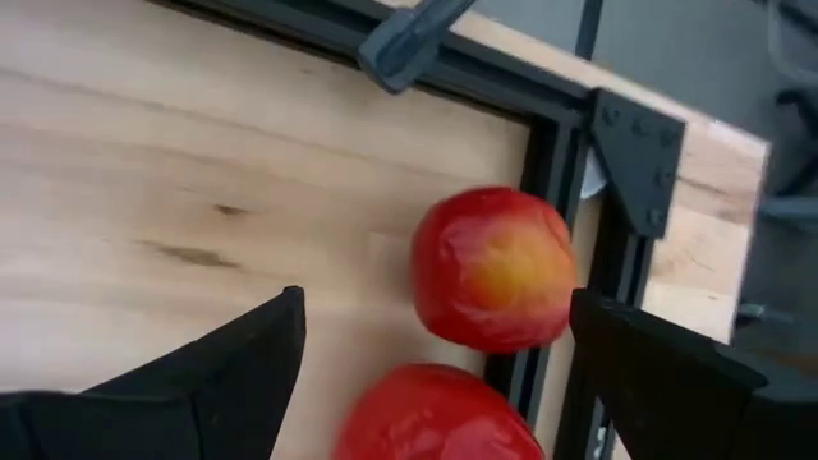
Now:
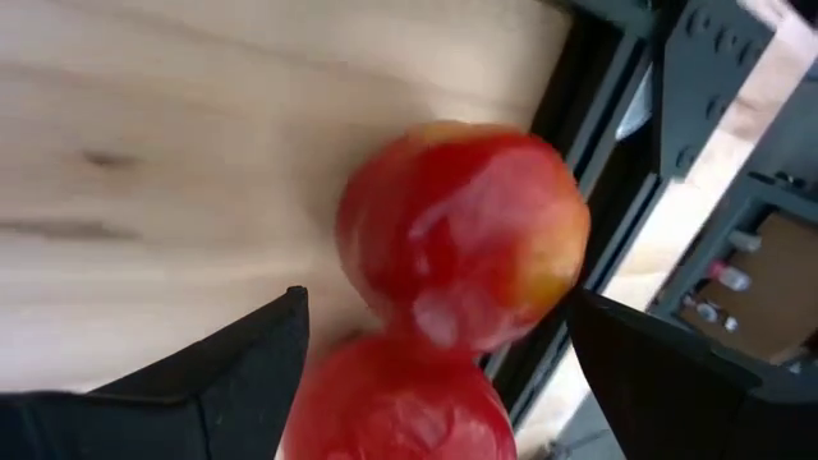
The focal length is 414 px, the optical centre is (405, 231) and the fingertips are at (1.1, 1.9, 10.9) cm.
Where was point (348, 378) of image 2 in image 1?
[381, 397]
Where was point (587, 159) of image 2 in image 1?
[563, 214]
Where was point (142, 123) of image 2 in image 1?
[253, 189]
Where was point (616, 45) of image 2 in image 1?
[556, 132]
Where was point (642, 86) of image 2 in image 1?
[589, 160]
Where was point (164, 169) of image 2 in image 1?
[267, 219]
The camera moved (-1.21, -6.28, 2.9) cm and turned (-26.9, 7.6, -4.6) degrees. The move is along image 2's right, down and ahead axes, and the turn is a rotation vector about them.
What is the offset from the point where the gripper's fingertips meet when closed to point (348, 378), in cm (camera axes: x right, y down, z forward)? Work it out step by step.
Match in image 1: (381, 397)
Lens distortion: small
Corrected for the turn = (381, 397) rotated by (26.9, -7.6, 4.6) degrees = (323, 191)
Disparity in y = 191 - 378 = -187 px
Pixels from centre = 191 - 231 = -40 px
Depth = (focal length × move down - pixels from centre × move ahead) / disparity = (414 × (-6.28) - (-40) × 2.9) / (-187) = (-2599.92 - (-116)) / (-187) = -2483.92 / (-187) = 13.3 cm
Right of the camera = (x - centre x) × depth / focal length = (348 - 405) × 13.3 / 414 = -1.8 cm
Down from the camera = (y - centre y) × depth / focal length = (378 - 231) × 13.3 / 414 = 4.7 cm
From the fingertips = (right, down, depth) - fingertips = (-1.8, 4.7, 13.3) - (1.1, 1.9, 10.9) = (-2.9, 2.8, 2.4) cm
Between the fingers? no
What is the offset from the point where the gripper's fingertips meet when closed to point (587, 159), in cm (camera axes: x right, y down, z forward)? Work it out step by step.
Match in image 1: (563, 214)
Lens distortion: small
Corrected for the turn = (563, 214) rotated by (26.9, -7.6, 4.6) degrees = (528, 18)
Disparity in y = 18 - 159 = -141 px
Pixels from centre = 18 - 231 = -213 px
Depth = (focal length × move down - pixels from centre × move ahead) / disparity = (414 × (-6.28) - (-213) × 2.9) / (-141) = (-2599.92 - (-617.7)) / (-141) = -1982.22 / (-141) = 14.1 cm
Right of the camera = (x - centre x) × depth / focal length = (587 - 405) × 14.1 / 414 = 6.2 cm
Down from the camera = (y - centre y) × depth / focal length = (159 - 231) × 14.1 / 414 = -2.5 cm
From the fingertips = (right, down, depth) - fingertips = (6.2, -2.5, 14.1) - (1.1, 1.9, 10.9) = (5.1, -4.4, 3.2) cm
Between the fingers? no
